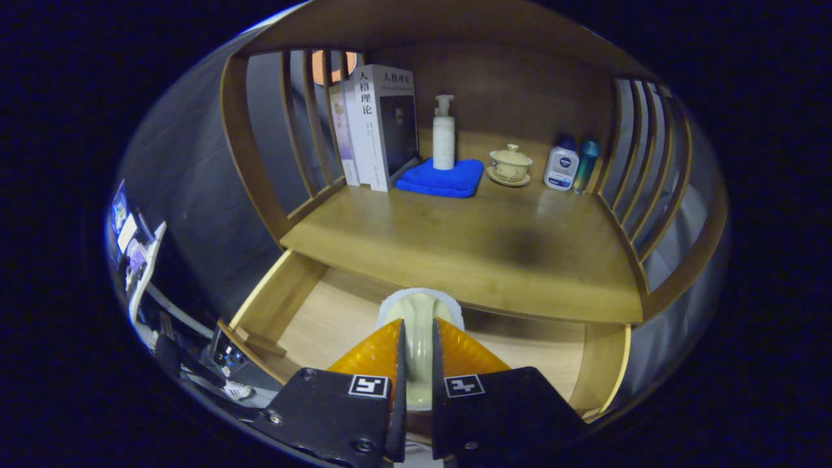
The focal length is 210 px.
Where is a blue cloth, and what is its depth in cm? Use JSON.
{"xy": [455, 182], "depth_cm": 34.1}
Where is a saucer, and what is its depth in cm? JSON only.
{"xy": [524, 181], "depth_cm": 36.0}
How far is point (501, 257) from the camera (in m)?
0.235
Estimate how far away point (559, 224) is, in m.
0.278
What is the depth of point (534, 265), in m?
0.220
